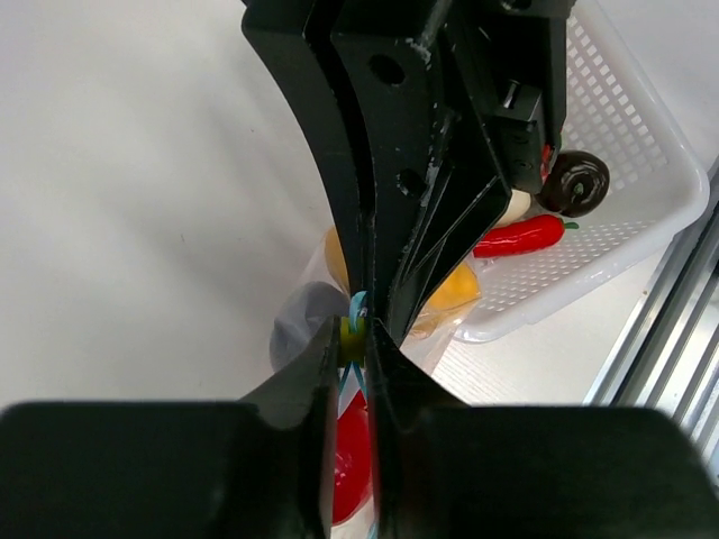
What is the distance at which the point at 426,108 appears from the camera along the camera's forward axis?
0.310ft

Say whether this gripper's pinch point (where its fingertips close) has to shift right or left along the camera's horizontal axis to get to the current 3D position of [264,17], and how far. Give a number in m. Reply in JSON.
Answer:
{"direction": "left", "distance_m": 0.020}

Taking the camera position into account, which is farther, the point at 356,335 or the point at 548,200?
the point at 548,200

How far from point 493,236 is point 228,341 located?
25.6cm

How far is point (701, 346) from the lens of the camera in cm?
43.9

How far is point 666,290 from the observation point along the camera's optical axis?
1.465 ft

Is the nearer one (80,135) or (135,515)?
(135,515)

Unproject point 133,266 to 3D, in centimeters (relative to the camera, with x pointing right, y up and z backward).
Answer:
(-20.1, 0.6, -38.4)

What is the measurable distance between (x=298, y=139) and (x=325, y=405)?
14.82 inches

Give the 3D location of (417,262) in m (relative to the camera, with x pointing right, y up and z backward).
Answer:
(0.019, 0.004, -0.149)

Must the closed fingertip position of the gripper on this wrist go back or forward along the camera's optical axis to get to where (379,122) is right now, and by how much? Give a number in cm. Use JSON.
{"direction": "back", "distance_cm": 4.3}

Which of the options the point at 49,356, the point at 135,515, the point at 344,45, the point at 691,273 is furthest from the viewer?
the point at 691,273

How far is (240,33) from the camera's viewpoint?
1.439 ft

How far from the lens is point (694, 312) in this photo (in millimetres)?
445

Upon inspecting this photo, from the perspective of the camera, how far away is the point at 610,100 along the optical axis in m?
0.381

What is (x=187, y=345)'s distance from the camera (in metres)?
0.378

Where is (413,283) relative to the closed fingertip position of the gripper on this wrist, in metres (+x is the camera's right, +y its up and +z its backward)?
(0.021, 0.016, -0.009)

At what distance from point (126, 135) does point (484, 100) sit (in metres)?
0.395

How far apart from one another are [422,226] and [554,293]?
215mm

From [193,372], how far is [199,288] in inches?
2.88

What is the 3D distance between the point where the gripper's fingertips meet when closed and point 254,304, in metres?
0.260

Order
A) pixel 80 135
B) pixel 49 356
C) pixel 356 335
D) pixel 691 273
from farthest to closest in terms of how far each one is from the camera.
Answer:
pixel 691 273 > pixel 80 135 > pixel 49 356 > pixel 356 335

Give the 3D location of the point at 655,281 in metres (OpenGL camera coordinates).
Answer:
(0.303, -0.008, -0.447)

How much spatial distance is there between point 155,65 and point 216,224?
0.172m

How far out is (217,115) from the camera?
16.53 inches

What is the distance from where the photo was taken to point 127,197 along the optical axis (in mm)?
395

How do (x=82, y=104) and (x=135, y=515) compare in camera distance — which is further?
(x=82, y=104)
